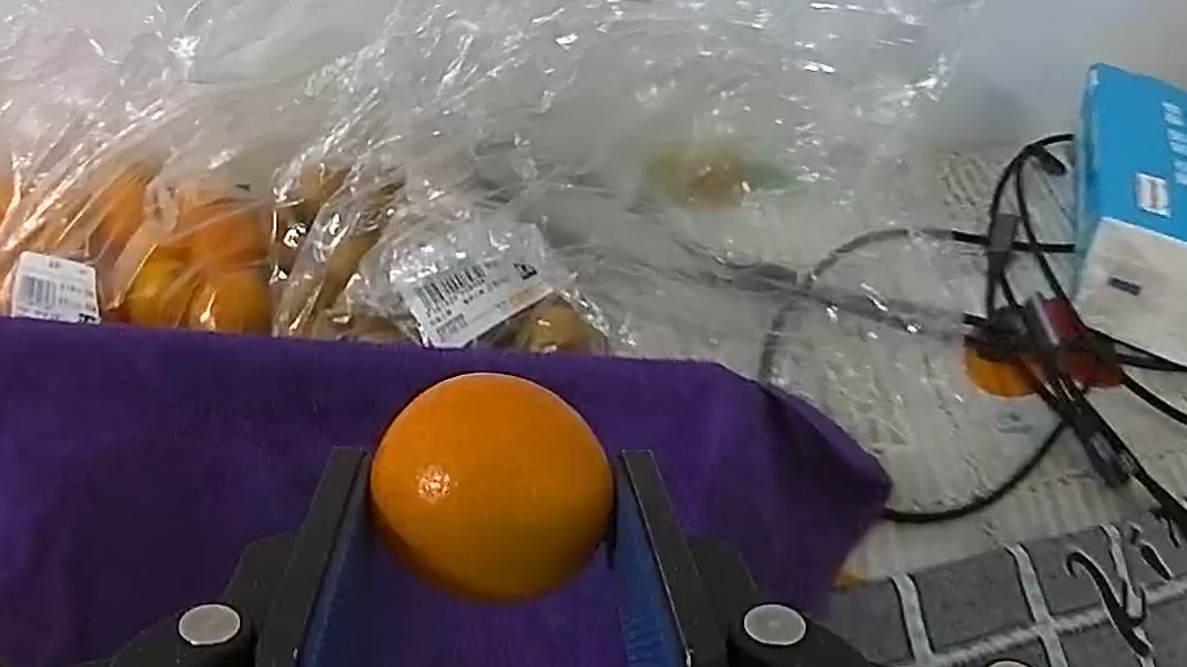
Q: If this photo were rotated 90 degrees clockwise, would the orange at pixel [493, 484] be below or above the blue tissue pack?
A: above
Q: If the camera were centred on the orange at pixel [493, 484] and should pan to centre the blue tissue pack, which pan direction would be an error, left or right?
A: left
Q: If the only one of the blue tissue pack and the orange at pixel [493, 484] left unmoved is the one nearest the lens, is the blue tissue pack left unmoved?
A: no
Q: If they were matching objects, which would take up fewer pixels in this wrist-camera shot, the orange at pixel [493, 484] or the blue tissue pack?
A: the blue tissue pack
